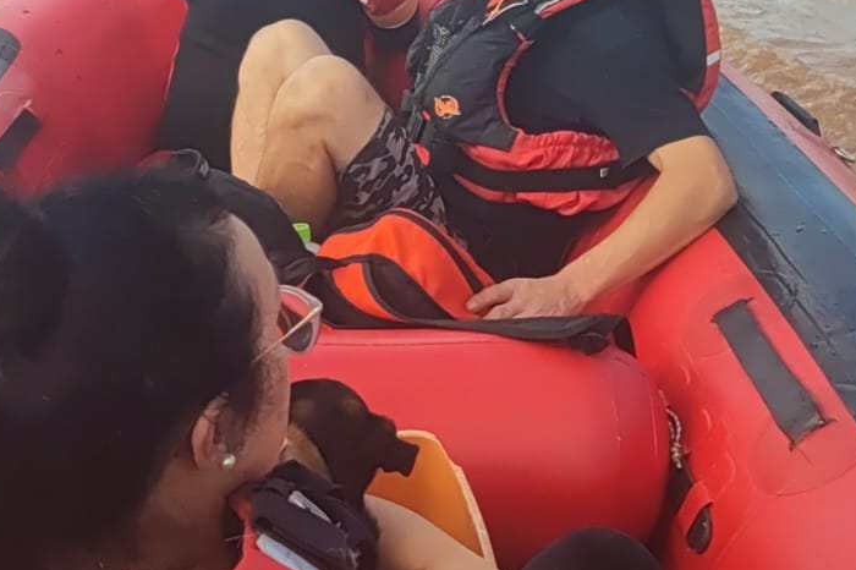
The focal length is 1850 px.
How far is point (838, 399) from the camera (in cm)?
200.1
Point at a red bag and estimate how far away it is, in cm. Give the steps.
Pixel: (421, 284)
Opposite edges: (316, 256), (609, 334)
Size in the image = sqrt((609 - 316)^2 + (334 - 256)^2) = 303 px
Physical size ≈ 39.3 cm
Depth = focal length * physical size / size in the image = 1850 * 39.3 / 303 = 240.0 cm
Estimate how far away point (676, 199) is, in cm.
236.9
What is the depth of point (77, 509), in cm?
138.1
